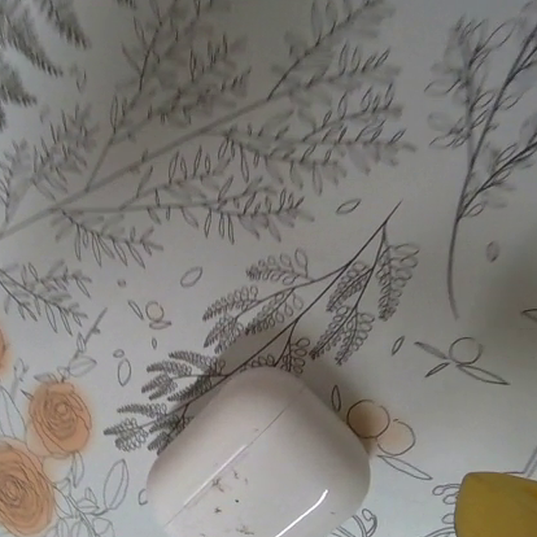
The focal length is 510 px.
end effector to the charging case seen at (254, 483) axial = 0.025 m
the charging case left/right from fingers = right 0.013 m
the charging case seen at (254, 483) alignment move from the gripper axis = right 0.013 m; down 0.020 m
